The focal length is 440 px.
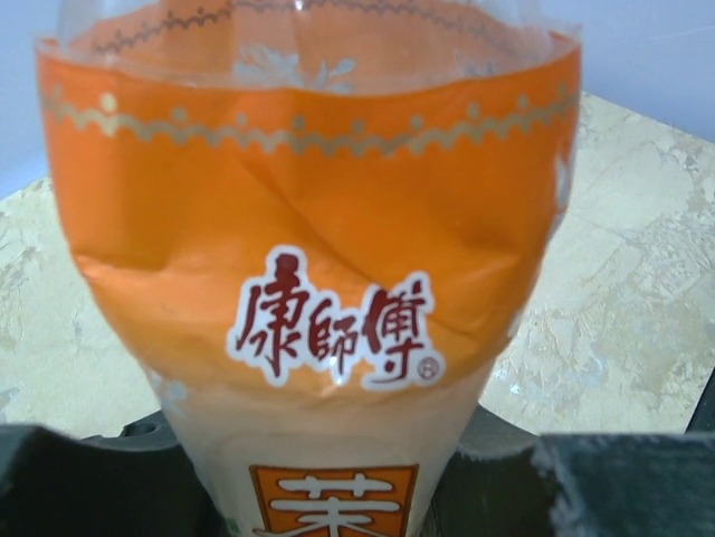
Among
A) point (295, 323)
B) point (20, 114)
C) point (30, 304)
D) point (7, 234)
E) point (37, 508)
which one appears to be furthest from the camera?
point (20, 114)

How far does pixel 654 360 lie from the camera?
0.383 metres

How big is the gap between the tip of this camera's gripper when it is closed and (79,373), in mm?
351

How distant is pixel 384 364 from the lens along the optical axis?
0.052m

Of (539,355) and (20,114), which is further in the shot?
(20,114)

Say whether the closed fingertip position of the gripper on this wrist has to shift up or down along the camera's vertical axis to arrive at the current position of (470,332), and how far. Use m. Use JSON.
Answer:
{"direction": "up", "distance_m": 0.017}

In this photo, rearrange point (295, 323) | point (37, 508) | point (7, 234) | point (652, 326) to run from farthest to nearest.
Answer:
point (7, 234), point (652, 326), point (295, 323), point (37, 508)

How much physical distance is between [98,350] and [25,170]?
30.2cm

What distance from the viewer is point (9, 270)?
45.5cm

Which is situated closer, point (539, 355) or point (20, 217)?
point (539, 355)

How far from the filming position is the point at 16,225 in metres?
0.491

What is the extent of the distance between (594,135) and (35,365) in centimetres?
67.4

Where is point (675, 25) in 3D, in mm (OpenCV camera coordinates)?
(369, -293, 512)

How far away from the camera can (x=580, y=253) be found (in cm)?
45.2

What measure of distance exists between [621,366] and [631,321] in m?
0.051

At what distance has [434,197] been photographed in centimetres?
5.0

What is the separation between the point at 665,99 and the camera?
566mm

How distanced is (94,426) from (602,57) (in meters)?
0.726

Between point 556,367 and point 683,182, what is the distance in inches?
12.05

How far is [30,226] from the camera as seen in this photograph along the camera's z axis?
0.489 metres

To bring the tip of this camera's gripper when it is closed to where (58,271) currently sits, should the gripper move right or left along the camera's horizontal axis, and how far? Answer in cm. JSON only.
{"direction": "left", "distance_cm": 31.4}

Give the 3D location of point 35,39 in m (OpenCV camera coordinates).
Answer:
(-0.372, -0.262, 0.488)

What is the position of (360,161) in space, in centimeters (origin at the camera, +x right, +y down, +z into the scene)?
(0.0, -1.2, 4.8)

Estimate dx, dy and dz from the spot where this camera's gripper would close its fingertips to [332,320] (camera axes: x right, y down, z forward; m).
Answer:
(0.004, -0.019, -0.097)

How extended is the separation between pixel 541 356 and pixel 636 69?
0.434 meters

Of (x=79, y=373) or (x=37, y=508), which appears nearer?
(x=37, y=508)

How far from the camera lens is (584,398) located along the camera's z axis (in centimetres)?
36.6
